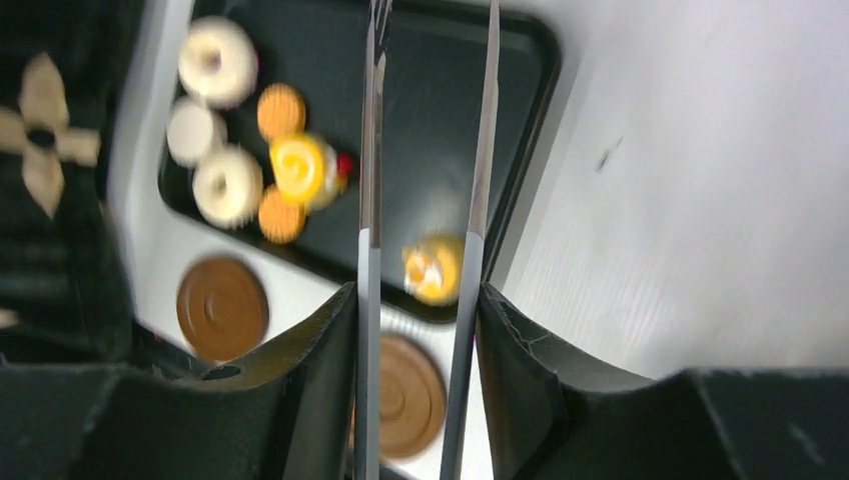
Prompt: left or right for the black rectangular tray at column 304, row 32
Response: Left

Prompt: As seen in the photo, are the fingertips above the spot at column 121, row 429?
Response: Yes

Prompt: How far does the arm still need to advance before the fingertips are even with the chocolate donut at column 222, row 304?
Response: 13.9cm

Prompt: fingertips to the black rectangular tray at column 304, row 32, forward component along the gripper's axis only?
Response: 30.8cm

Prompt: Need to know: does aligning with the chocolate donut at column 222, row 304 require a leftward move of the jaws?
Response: Yes

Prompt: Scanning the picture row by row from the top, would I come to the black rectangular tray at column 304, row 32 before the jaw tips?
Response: Yes

